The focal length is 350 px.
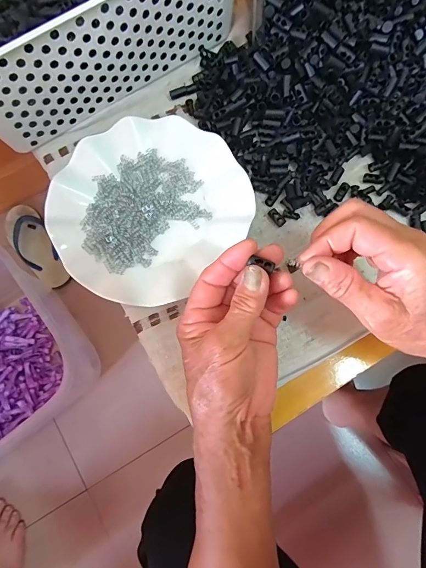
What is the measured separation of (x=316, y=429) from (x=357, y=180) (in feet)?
1.986

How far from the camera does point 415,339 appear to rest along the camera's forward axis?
0.752 ft

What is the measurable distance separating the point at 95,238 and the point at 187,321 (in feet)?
0.436

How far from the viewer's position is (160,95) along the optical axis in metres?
0.371

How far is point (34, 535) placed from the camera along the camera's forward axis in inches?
28.64

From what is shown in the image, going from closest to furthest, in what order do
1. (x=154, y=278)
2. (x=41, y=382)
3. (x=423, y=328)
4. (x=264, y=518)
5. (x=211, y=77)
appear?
(x=423, y=328) < (x=264, y=518) < (x=154, y=278) < (x=211, y=77) < (x=41, y=382)

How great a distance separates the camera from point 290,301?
249mm

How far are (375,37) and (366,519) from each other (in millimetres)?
866

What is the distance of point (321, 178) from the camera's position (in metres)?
0.339

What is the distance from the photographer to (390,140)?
333 mm

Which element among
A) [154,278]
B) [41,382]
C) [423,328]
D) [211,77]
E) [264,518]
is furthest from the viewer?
[41,382]

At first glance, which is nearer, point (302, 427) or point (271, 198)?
point (271, 198)

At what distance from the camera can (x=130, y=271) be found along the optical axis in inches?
12.66

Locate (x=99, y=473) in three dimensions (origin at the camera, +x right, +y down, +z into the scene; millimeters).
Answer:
(-256, 429, 784)

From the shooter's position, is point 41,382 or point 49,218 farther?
point 41,382

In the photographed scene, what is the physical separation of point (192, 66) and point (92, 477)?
32.07 inches

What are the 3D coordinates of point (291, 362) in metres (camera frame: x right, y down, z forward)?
(0.070, 0.070, 0.310)

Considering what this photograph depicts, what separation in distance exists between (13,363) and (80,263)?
0.574m

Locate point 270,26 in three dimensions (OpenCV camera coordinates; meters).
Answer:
(0.053, -0.239, 0.323)

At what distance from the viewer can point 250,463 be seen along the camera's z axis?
0.807ft

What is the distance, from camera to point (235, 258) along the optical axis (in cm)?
24.5

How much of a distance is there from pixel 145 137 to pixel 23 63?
11.4 cm

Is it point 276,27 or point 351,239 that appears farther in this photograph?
point 276,27
